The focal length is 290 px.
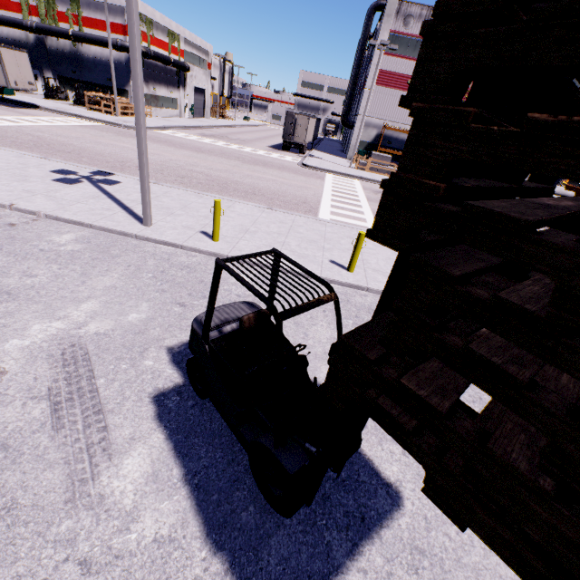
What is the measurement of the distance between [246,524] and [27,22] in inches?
2016

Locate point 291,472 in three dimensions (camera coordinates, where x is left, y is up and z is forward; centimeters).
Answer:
(-1, -174, 276)

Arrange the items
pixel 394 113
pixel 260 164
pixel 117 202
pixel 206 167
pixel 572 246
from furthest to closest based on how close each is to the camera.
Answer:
pixel 394 113 > pixel 260 164 > pixel 206 167 > pixel 117 202 > pixel 572 246

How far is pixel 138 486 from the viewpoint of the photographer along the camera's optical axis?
3.14 metres

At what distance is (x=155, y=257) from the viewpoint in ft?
24.1

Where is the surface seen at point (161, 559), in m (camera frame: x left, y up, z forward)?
(1.19, -2.50, 2.69)

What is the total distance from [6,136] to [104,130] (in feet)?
29.2

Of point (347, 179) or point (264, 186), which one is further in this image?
point (347, 179)

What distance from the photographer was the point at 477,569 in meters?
3.07

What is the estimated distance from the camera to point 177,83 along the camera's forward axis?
42.6 metres

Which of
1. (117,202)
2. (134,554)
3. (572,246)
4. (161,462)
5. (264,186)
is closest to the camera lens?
(572,246)

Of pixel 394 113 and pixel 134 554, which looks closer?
pixel 134 554

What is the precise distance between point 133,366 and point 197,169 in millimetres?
15551

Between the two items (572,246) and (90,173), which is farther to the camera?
(90,173)

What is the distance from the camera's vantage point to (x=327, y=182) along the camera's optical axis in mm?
21562

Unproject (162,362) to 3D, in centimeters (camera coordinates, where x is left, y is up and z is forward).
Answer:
(202, -116, 461)

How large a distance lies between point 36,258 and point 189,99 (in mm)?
51896

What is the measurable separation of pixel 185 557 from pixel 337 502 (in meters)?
1.66

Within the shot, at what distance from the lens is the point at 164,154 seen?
63.5 feet

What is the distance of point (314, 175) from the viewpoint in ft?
76.1

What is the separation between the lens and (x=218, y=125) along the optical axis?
44.9 meters

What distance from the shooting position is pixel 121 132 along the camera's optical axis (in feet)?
77.9

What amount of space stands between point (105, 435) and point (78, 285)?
142 inches
